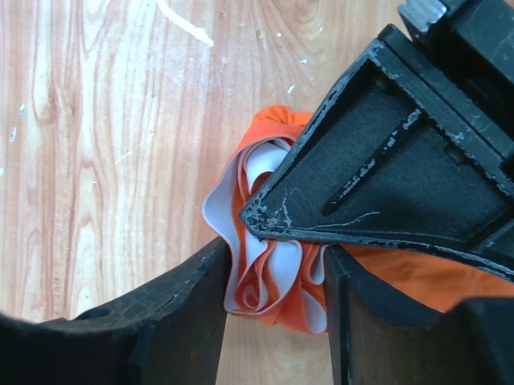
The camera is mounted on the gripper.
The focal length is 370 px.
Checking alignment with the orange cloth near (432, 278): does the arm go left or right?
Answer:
Right
